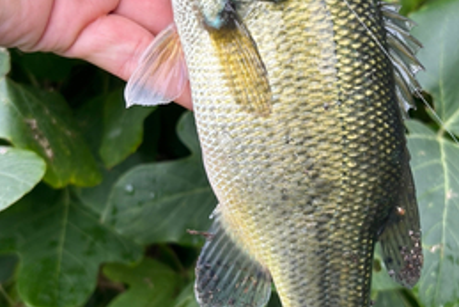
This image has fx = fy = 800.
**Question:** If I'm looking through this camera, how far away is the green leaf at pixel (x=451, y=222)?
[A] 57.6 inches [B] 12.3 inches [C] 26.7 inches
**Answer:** B

